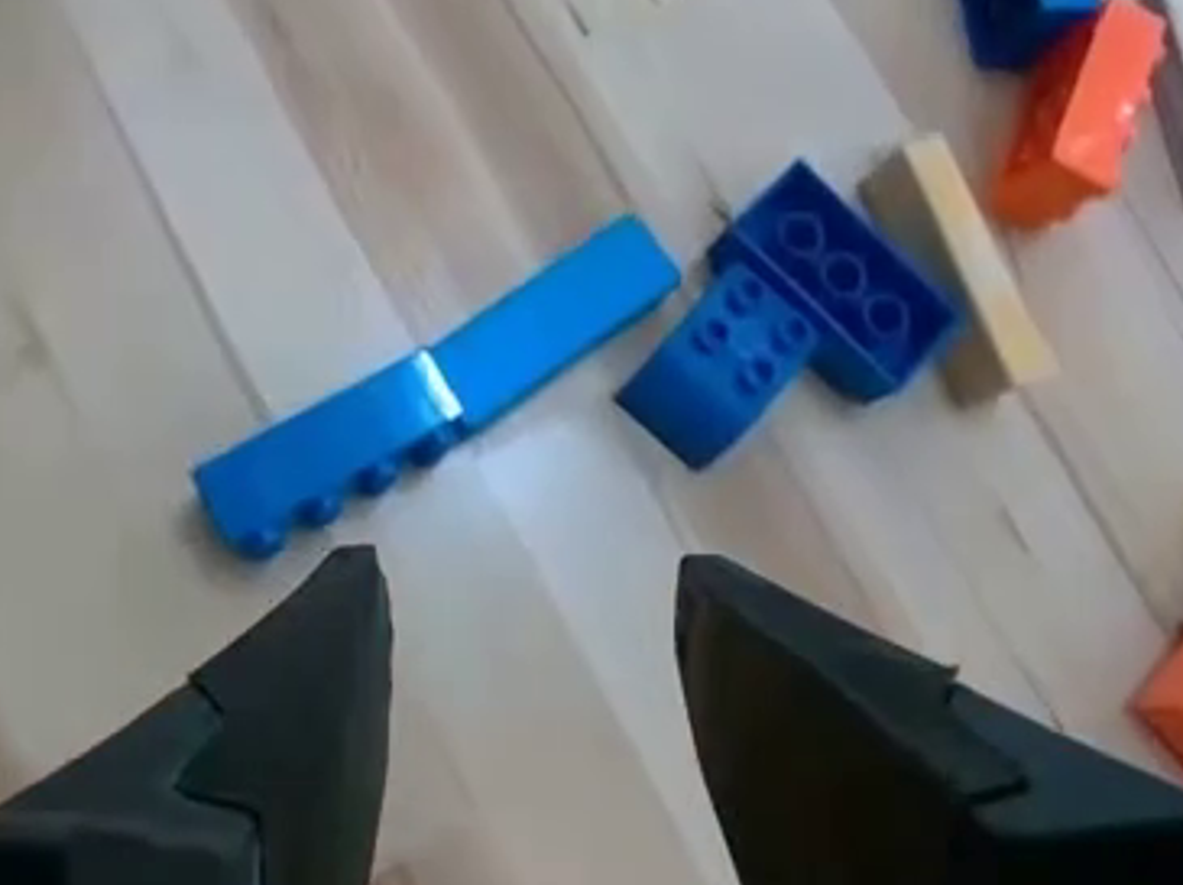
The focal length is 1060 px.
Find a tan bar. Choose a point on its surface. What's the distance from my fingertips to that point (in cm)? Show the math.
Where the fingertips would meet: pixel (546, 591), depth ≈ 10.9 cm
Tan bar: pixel (957, 260), depth ≈ 29.4 cm
Ahead = object depth - fingertip depth = 29.4 - 10.9 = 18.5 cm
Right of the fingertips ≈ 13.3 cm
Down from the fingertips ≈ -6.1 cm
Straight-line distance = √(ahead² + right² + down²) = √(18.5² + 13.3² + (-6.1)²) = 23.6 cm
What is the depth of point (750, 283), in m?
0.29
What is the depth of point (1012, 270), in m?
0.32
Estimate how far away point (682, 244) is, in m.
0.31
